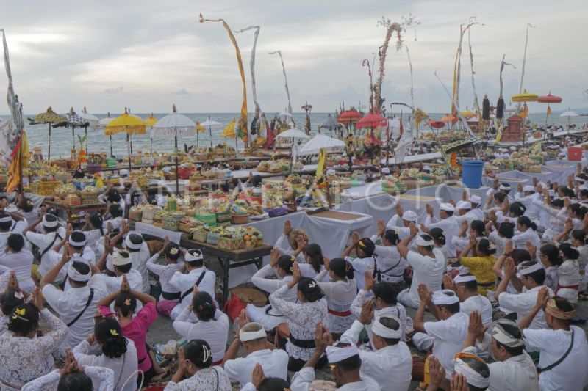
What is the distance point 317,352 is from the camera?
4.06m

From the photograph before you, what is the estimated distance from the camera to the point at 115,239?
7.33m

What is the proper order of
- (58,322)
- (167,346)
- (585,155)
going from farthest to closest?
(585,155) > (167,346) > (58,322)

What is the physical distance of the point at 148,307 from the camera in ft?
16.6

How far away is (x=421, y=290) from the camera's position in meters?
4.86

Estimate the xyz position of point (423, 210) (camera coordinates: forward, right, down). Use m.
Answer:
(12.25, 3.20, 0.38)

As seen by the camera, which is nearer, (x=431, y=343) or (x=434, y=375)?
(x=434, y=375)

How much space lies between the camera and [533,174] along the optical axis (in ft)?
57.5

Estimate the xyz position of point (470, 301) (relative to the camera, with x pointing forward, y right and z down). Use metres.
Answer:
(5.38, 1.90, 1.15)

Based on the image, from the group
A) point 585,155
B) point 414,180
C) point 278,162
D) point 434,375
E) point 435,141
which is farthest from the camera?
point 435,141

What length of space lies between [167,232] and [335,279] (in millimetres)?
3985

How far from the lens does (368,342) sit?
5.58 m

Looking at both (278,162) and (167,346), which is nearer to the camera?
(167,346)

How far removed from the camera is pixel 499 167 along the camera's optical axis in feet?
57.9

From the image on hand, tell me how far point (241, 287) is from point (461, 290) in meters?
3.84

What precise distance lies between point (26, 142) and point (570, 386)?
1223 centimetres

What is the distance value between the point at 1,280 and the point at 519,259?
672 centimetres

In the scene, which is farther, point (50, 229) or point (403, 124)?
point (403, 124)

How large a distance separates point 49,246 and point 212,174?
7828 mm

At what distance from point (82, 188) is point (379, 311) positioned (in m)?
9.29

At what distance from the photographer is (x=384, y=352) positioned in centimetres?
426

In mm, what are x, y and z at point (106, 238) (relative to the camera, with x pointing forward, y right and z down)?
(7078, -2676, 607)

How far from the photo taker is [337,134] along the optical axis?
37.0 m
